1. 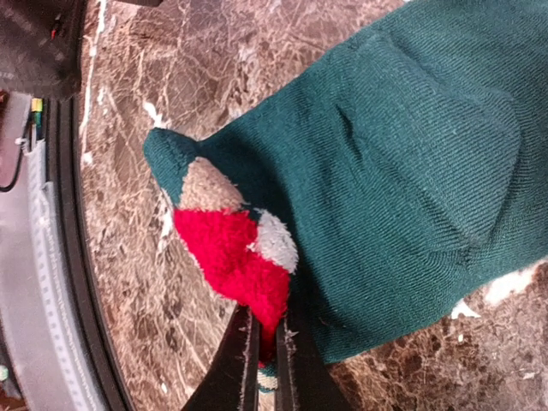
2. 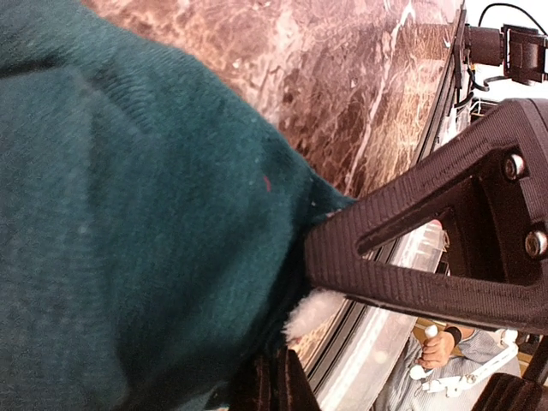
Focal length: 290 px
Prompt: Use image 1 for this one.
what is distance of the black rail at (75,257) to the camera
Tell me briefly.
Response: Roughly 17.5 cm.

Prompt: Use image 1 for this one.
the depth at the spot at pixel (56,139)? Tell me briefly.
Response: The camera is 20.2 cm from the spot at pixel (56,139).

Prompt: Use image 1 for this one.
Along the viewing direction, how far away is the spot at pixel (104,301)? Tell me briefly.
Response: Somewhere near 15.3 cm.

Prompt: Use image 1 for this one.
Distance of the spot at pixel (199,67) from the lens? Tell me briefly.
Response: Depth: 11.6 cm.

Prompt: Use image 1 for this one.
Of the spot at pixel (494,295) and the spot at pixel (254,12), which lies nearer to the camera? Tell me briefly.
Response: The spot at pixel (494,295) sits closer.

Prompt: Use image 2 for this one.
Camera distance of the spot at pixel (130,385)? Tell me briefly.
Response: About 5.0 cm from the camera.

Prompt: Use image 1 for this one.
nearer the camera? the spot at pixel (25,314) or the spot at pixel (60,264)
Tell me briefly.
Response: I'd say the spot at pixel (60,264).

